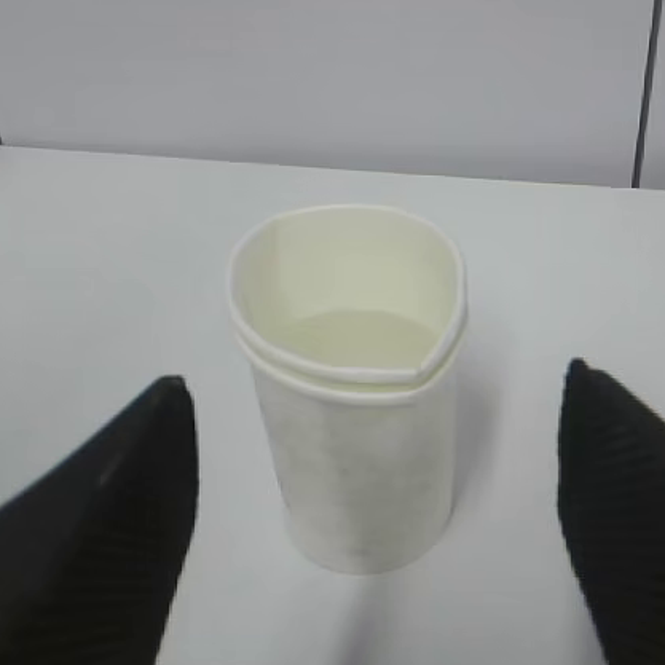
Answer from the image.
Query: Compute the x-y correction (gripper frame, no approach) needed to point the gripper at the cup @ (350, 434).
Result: Left by 0.2 inches, down by 1.8 inches.
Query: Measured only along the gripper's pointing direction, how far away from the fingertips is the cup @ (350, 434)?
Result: Roughly 2.3 inches.
